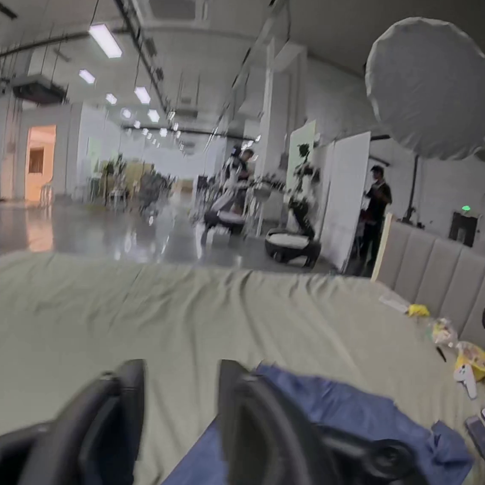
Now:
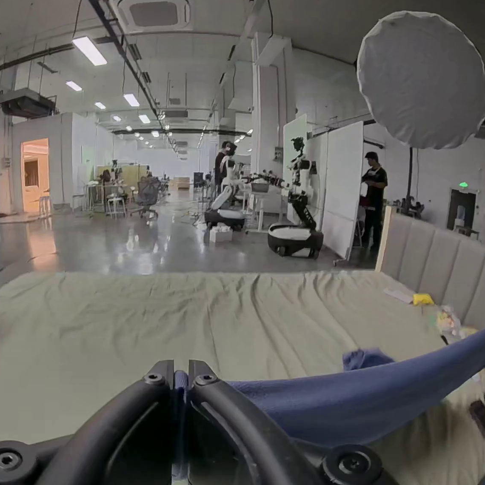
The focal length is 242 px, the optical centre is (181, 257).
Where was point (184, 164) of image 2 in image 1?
[189, 165]
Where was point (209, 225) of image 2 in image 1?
[208, 226]
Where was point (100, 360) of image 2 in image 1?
[72, 338]
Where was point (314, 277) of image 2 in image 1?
[307, 279]
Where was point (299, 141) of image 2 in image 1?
[305, 147]
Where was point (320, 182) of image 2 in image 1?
[322, 192]
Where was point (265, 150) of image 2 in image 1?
[271, 157]
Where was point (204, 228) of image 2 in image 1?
[203, 229]
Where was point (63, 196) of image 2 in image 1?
[65, 187]
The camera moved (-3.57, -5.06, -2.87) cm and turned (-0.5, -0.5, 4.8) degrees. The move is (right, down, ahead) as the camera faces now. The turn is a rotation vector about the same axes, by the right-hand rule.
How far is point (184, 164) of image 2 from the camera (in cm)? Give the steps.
Same point in image 1: (189, 165)
Lens distortion: too large to triangulate
Depth by eye: about 677.2 cm
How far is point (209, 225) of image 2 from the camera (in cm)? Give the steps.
Same point in image 1: (208, 226)
Lens distortion: small
Corrected for the turn = (208, 226) rotated by (0.5, 0.5, -4.8) degrees = (207, 222)
Parallax in y = 222 - 225 = -3 px, too small to triangulate
Depth by eye: about 411.7 cm
